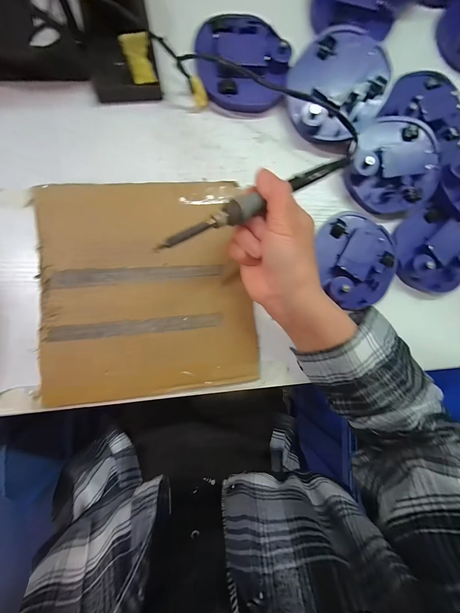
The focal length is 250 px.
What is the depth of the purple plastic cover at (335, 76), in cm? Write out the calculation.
Endpoints: (336, 25), (336, 143)
Actual size ≈ 13.3 cm
Size in the image = 143 - 25 = 118 px
Depth = focal length * actual size / size in the image = 250 * 13.3 / 118 = 28.2 cm
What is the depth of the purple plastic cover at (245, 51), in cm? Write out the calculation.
Endpoints: (242, 14), (242, 113)
Actual size ≈ 11.5 cm
Size in the image = 113 - 14 = 99 px
Depth = focal length * actual size / size in the image = 250 * 11.5 / 99 = 29.0 cm
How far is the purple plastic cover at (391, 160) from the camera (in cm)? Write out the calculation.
Endpoints: (391, 116), (391, 216)
Actual size ≈ 11.9 cm
Size in the image = 216 - 116 = 100 px
Depth = focal length * actual size / size in the image = 250 * 11.9 / 100 = 29.8 cm
